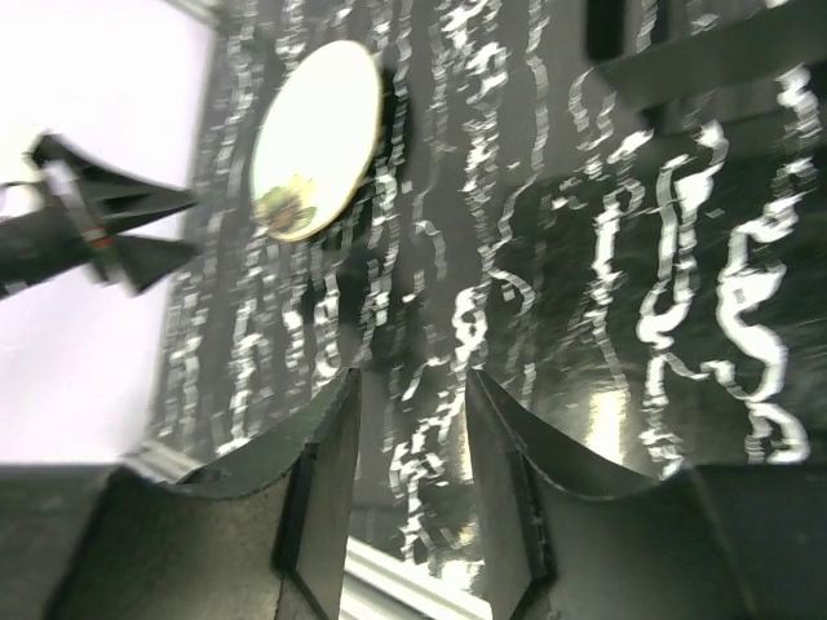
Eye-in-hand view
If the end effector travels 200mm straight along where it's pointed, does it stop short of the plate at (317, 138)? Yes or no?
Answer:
yes
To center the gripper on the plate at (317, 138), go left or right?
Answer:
left
